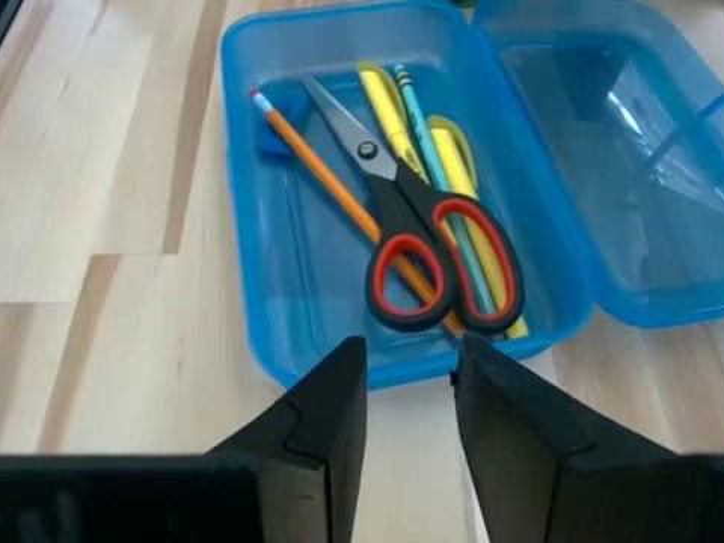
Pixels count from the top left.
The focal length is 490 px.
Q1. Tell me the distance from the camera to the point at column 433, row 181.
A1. 10.4 inches

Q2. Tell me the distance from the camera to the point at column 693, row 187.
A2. 10.8 inches

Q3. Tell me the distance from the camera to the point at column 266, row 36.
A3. 11.5 inches

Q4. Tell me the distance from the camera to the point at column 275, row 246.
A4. 9.9 inches

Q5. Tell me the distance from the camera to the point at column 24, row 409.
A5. 8.2 inches

